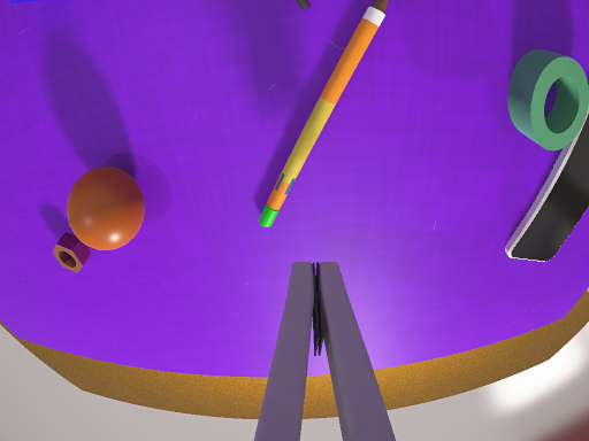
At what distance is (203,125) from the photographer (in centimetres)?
12.1

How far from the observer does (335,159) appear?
0.438ft

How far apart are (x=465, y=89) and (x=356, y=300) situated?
0.522 ft

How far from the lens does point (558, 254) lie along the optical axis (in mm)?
185

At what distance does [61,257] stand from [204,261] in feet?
0.38

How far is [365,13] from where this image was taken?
0.291 ft

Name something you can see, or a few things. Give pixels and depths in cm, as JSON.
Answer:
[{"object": "ball", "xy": [105, 208], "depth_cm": 10.5}, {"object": "phone", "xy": [556, 203], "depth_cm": 14.0}, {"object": "pen", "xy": [324, 108], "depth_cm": 11.1}, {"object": "nut", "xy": [74, 249], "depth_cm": 15.4}]

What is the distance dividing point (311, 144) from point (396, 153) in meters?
0.04

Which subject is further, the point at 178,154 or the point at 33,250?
the point at 33,250

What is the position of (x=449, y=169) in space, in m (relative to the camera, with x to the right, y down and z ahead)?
(0.084, -0.028, 0.136)

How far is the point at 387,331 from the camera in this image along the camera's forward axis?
9.28 inches

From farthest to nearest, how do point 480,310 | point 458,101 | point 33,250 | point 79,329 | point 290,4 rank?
point 79,329 → point 480,310 → point 33,250 → point 458,101 → point 290,4

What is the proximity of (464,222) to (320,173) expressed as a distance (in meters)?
0.10

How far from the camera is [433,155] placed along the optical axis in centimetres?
13.1

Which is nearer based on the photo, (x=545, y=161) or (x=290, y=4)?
(x=290, y=4)

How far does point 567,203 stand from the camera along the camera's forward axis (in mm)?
140

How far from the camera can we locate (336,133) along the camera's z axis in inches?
4.94

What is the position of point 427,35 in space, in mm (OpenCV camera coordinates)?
(57, -80, 95)
